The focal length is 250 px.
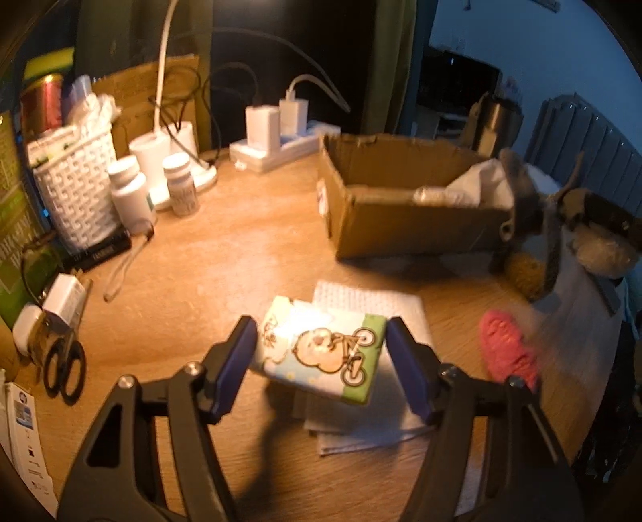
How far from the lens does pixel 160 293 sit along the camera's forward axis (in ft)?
0.546

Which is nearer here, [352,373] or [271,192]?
[352,373]

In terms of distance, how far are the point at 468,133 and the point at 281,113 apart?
0.352 m

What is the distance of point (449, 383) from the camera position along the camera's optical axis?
66mm

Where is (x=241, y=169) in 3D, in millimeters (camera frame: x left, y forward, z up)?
(107, 311, 124)

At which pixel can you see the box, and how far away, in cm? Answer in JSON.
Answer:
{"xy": [401, 225], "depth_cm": 17.6}

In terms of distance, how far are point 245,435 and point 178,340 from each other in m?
0.078

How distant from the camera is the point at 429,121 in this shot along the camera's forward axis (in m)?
0.981

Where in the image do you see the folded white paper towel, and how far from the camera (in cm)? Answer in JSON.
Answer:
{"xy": [373, 305], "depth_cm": 17.0}

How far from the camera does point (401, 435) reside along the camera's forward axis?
0.112m

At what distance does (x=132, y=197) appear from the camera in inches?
7.13

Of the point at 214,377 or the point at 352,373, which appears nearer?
the point at 214,377

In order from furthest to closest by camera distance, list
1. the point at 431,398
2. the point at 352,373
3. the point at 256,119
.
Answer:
the point at 256,119
the point at 352,373
the point at 431,398

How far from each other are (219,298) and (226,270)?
2.8 cm

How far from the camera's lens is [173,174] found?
0.648ft

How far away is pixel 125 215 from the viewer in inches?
7.40

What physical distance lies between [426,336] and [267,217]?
0.594ft

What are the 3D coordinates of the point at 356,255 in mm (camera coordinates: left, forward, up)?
(-31, 206, 4)

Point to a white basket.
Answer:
(76, 201)

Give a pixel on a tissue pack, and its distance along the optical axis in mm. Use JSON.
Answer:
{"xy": [325, 353], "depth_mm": 105}

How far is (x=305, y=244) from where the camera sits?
0.716 ft
